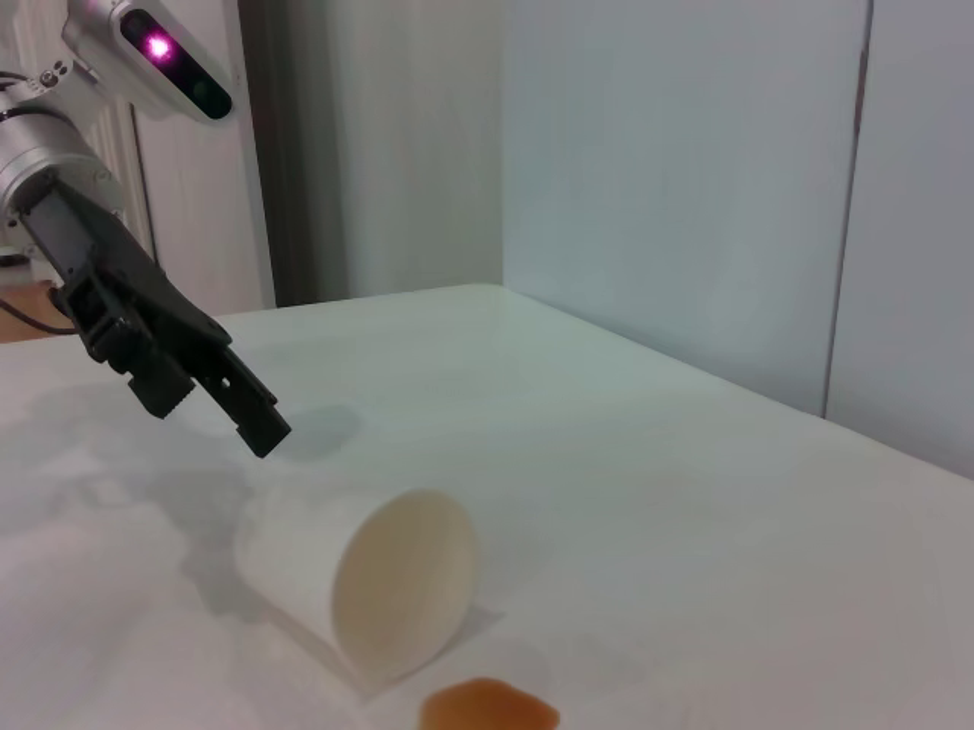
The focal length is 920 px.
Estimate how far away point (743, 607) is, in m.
0.39
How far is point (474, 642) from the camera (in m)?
0.37
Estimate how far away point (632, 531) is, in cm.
45.3
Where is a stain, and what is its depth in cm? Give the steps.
Position in the image: (481, 703)
Edges: (425, 704), (545, 704)
Span in pixels = 545 - 425 = 120 px
True span ≈ 4.3 cm
Distance from the camera = focal length × true span / span in pixels = 920 × 4.3 / 120 = 33.0 cm
